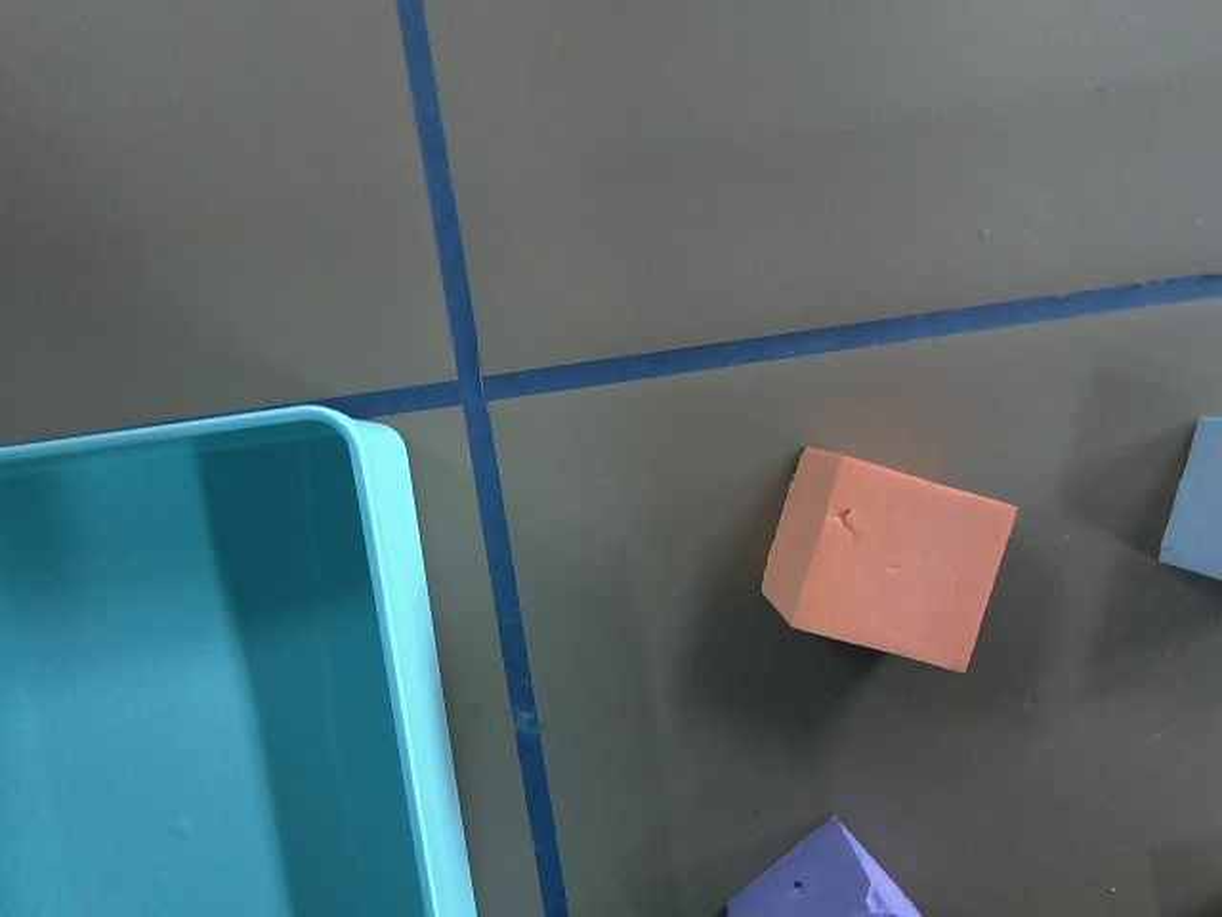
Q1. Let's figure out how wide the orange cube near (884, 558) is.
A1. 7.8 cm.

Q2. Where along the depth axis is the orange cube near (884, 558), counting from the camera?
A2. 29.8 cm.

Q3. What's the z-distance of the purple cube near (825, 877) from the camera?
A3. 34.0 cm.

